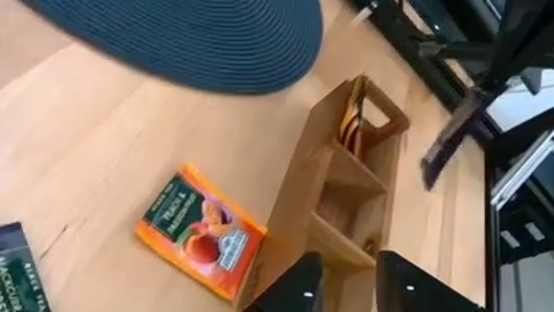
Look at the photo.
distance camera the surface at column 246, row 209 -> About 314 millimeters.
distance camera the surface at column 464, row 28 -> About 841 millimeters.
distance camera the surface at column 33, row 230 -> About 221 millimeters.
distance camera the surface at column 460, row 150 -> About 613 millimeters.
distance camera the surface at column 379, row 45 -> About 589 millimeters.
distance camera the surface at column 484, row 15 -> About 820 millimeters.
